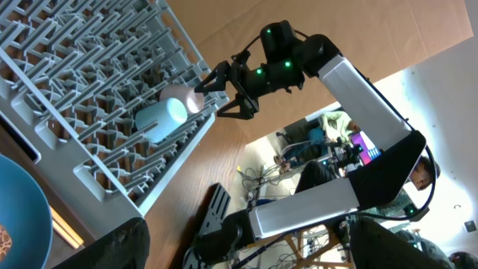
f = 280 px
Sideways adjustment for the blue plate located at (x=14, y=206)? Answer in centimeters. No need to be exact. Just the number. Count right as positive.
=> -29
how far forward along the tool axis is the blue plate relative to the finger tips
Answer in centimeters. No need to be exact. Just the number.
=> 19
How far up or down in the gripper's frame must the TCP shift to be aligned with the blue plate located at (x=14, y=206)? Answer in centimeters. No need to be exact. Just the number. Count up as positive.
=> -15
